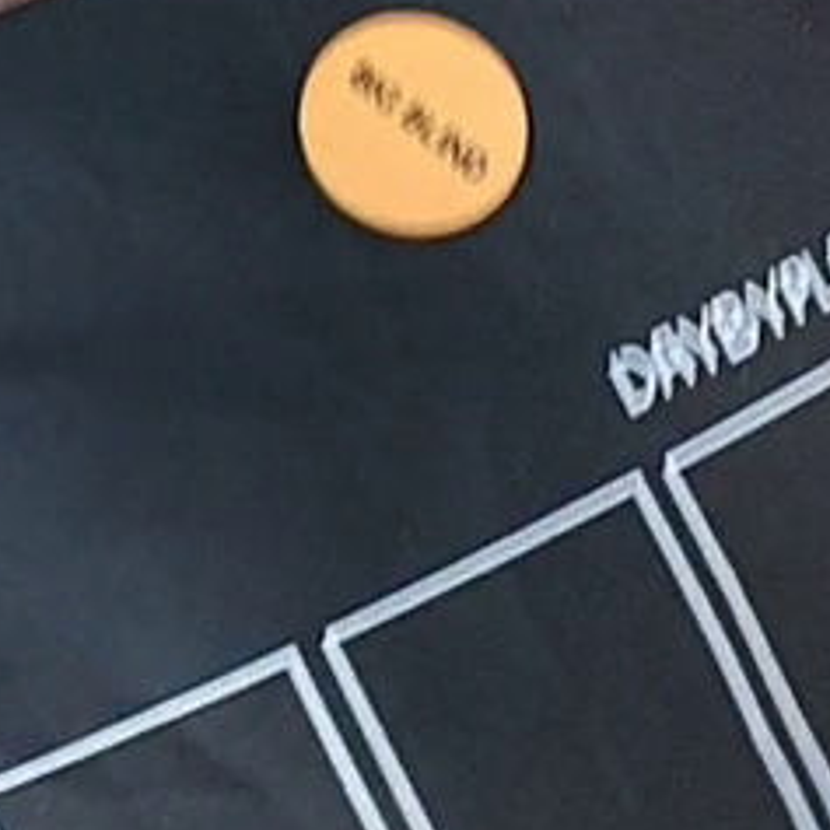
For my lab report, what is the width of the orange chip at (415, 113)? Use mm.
About 49 millimeters.

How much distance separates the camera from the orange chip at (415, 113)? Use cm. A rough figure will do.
Roughly 25 centimeters from the viewpoint.

